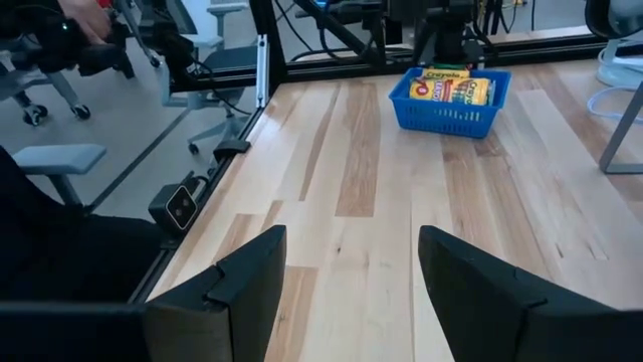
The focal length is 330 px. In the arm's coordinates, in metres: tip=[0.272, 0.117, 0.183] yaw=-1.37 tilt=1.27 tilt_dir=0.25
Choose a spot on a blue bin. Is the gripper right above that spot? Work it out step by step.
Blue bin: at (440, 117)
Where the gripper would land: below the picture
Gap right in the picture ≈ 0.136 m
Gap up in the picture ≈ 0.354 m
Picture right, in the arm's axes = (cos(yaw), sin(yaw)) = (cos(-1.37), sin(-1.37)) = (0.199, -0.980)
Picture up, in the arm's axes = (-sin(yaw), cos(yaw)) = (0.980, 0.199)
Move = gap right × picture right + gap up × picture up = 0.136 × (0.199, -0.980) + 0.354 × (0.980, 0.199) = (0.374, -0.063) m
New position = tip + move = (0.272, 0.117) + (0.374, -0.063) = (0.646, 0.054) m
Distance to move = √(0.374² + (-0.063)²) = 0.379 m
Lined up (within 0.02 m)? 0.379 ≥ 0.02, so no
